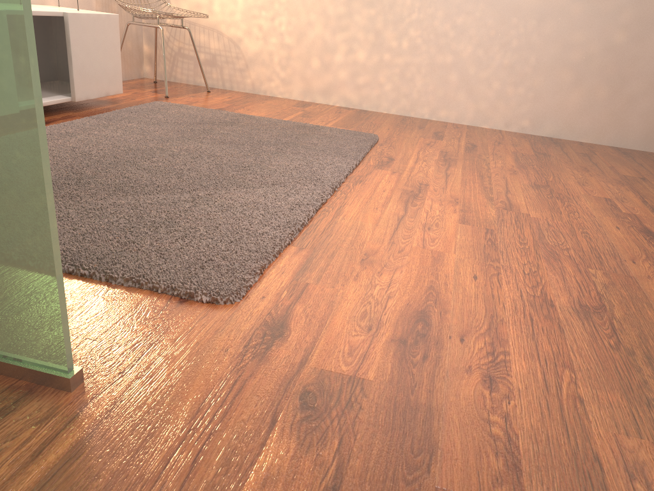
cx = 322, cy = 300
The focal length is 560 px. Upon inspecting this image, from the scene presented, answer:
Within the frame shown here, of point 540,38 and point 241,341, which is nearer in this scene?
point 241,341

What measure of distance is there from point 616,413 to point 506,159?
212 cm

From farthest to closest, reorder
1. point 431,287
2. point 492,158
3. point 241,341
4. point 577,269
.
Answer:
point 492,158 → point 577,269 → point 431,287 → point 241,341

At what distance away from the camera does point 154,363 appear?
0.98 metres

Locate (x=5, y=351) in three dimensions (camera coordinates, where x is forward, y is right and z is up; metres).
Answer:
(0.90, -0.51, -0.08)

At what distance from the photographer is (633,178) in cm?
278

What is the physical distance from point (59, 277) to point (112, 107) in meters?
2.48

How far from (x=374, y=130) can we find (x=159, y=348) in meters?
2.49

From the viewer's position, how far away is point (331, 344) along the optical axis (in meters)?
1.10

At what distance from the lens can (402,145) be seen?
9.51 ft

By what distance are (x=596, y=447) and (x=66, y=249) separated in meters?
1.17

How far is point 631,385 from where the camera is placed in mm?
1082

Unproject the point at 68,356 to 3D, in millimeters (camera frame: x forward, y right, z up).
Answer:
(877, -396, -87)

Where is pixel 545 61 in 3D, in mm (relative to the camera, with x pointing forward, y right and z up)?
(3462, 1369, 1464)

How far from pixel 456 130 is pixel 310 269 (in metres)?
2.47

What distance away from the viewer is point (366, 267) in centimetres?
145

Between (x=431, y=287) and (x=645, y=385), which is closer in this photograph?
(x=645, y=385)

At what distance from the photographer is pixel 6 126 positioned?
0.72 meters

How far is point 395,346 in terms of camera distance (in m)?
1.12

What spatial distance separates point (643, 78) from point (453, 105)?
1.11m

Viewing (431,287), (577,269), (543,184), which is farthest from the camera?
(543,184)

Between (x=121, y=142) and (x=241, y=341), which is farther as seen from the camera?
(x=121, y=142)

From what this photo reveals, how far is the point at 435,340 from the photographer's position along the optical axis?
116 centimetres
